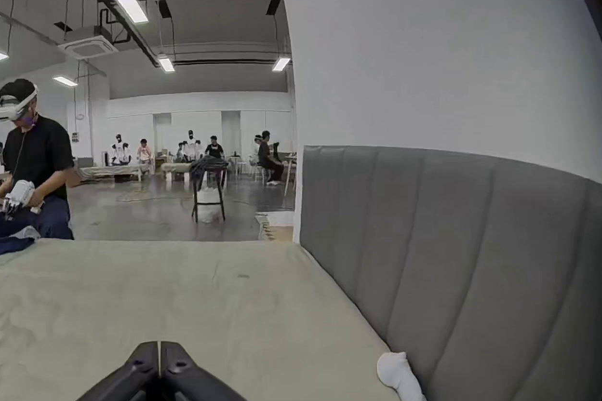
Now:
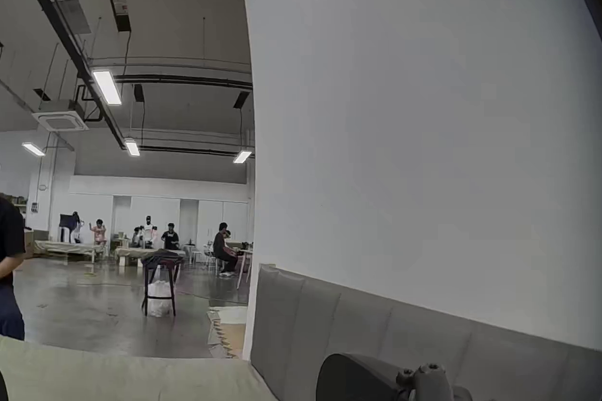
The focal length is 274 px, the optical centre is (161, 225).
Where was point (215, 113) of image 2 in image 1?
[247, 22]
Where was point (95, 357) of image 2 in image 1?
[153, 245]
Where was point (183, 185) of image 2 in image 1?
[222, 97]
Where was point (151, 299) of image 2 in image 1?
[200, 205]
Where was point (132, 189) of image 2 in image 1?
[171, 106]
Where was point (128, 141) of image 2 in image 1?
[161, 58]
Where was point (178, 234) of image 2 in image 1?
[222, 147]
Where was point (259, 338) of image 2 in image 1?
[306, 220]
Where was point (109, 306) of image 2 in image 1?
[160, 217]
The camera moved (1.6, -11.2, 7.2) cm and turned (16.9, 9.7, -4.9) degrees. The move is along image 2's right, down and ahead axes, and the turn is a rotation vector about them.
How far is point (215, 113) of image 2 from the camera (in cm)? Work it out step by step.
Match in image 1: (247, 22)
Lens distortion: too large to triangulate
Depth by eye ~ 901.9 cm
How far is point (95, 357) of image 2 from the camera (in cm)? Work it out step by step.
Match in image 1: (153, 245)
Lens distortion: too large to triangulate
Depth by eye ~ 92.3 cm
